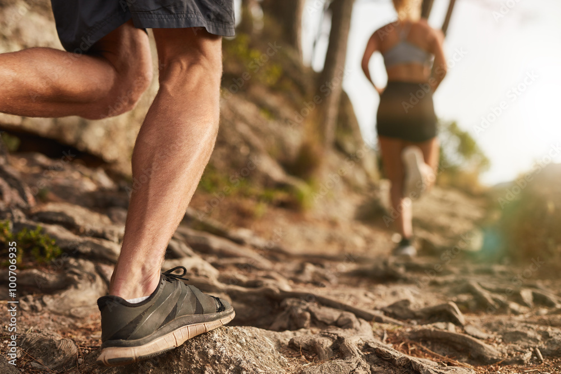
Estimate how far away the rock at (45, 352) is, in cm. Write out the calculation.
Opposite edges: (20, 345), (77, 353)
Physical size ≈ 21.7 cm
Size in the image = sqrt((77 - 20)^2 + (353 - 345)^2) = 58 px
Focal length ≈ 360 px
Depth = focal length * physical size / size in the image = 360 * 21.7 / 58 = 134.7 cm
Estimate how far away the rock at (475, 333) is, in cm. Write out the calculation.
Opposite edges: (464, 326), (488, 338)
Physical size ≈ 12.9 cm
Size in the image = sqrt((488 - 464)^2 + (338 - 326)^2) = 27 px
Depth = focal length * physical size / size in the image = 360 * 12.9 / 27 = 172.0 cm
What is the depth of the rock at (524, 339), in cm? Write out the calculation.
Opposite edges: (502, 336), (540, 339)
Physical size ≈ 17.5 cm
Size in the image = sqrt((540 - 502)^2 + (339 - 336)^2) = 38 px
Depth = focal length * physical size / size in the image = 360 * 17.5 / 38 = 165.8 cm
